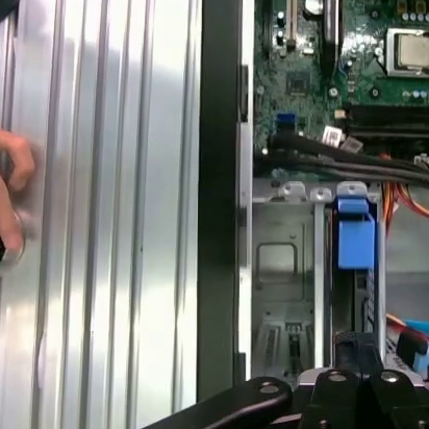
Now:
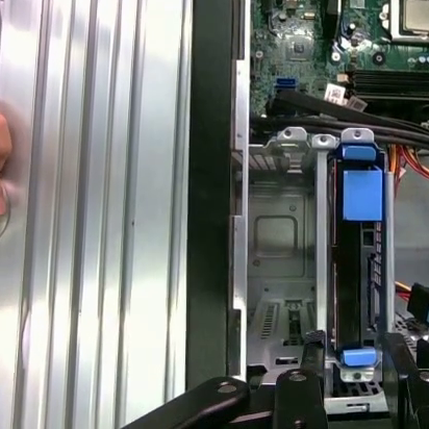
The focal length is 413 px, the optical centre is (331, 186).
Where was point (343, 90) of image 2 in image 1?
[340, 131]
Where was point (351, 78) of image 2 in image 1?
[348, 113]
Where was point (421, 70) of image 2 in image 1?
[415, 103]
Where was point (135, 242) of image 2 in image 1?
[144, 268]
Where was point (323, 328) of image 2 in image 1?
[320, 366]
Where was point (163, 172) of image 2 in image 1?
[170, 201]
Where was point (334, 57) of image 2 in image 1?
[332, 92]
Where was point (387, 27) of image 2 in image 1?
[383, 62]
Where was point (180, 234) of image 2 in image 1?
[186, 260]
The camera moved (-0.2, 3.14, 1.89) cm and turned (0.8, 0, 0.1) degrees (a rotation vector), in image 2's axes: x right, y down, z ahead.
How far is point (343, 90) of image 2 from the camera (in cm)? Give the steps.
In image 1: (340, 131)
Lens distortion: small
With the camera's turn undone = (340, 131) rotated by (-0.8, 0, -0.1) degrees = (340, 137)
Parallax in y = 137 - 90 = 47 px
Pixels from centre = 137 - 186 = -49 px
Depth = (focal length * move down - pixels from centre * move ahead) / parallax = (413 * 3.14 - (-49) * 1.89) / 47 = (1296.82 - (-92.61)) / 47 = 1389.43 / 47 = 29.6 cm
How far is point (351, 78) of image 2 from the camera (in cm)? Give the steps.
In image 1: (348, 113)
Lens distortion: small
With the camera's turn undone = (348, 113) rotated by (-0.8, 0, -0.1) degrees = (348, 119)
Parallax in y = 119 - 78 = 41 px
Pixels from centre = 119 - 186 = -67 px
Depth = (focal length * move down - pixels from centre * move ahead) / parallax = (413 * 3.14 - (-67) * 1.89) / 41 = (1296.82 - (-126.63)) / 41 = 1423.45 / 41 = 34.7 cm
